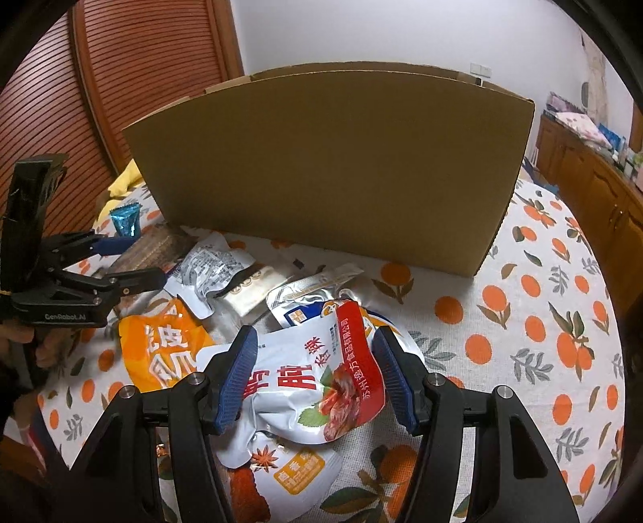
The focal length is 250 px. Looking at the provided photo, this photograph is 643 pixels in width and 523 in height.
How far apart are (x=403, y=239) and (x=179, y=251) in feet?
0.625

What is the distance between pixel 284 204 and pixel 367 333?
10.1cm

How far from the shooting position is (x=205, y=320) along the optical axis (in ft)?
0.503

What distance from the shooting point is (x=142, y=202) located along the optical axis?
0.304m

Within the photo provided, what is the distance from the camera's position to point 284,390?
0.301ft

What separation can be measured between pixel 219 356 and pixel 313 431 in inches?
1.90

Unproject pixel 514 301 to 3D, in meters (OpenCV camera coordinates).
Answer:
(0.140, 0.024, 0.131)

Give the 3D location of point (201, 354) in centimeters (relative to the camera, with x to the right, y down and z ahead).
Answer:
(-6.2, 4.8, 11.8)

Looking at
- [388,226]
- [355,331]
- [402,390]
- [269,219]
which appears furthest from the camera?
[269,219]

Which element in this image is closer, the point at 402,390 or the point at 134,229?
the point at 402,390

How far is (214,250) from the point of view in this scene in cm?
17.5

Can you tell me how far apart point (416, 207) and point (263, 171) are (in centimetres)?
9.5

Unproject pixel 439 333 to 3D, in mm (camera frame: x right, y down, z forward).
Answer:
(73, 39, 129)

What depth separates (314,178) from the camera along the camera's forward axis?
0.139m

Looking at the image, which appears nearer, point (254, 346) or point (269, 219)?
point (254, 346)

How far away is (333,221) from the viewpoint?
160mm

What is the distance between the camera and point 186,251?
0.206 meters

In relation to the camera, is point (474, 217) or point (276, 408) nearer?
point (276, 408)

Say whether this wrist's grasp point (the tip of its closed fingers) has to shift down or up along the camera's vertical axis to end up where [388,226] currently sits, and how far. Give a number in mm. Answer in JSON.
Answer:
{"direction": "up", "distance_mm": 61}

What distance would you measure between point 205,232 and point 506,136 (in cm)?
24.3

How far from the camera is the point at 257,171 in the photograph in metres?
0.148

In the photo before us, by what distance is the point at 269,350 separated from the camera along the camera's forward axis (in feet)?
0.378

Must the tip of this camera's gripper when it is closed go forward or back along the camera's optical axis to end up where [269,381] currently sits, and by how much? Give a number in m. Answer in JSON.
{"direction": "back", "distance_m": 0.032}

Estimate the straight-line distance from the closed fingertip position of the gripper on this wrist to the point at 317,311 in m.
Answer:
0.013

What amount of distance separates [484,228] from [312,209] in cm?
10.9

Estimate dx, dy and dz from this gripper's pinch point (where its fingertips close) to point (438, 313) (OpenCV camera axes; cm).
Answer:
(7.5, -0.8, 0.8)

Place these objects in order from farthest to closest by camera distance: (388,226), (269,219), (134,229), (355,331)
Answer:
(134,229)
(269,219)
(388,226)
(355,331)
